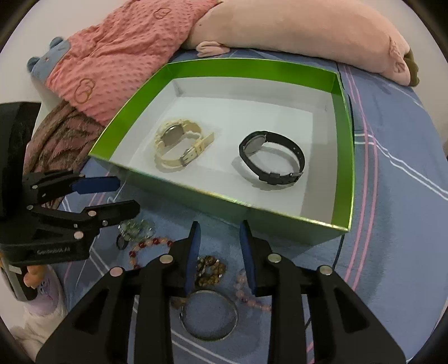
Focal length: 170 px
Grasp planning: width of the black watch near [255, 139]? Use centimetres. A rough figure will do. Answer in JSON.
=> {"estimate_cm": 7}
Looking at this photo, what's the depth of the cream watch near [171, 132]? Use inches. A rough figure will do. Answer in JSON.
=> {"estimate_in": 8}
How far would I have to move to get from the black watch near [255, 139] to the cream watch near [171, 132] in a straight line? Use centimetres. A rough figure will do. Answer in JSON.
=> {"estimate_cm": 11}
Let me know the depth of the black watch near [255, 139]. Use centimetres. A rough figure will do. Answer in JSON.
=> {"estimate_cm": 18}
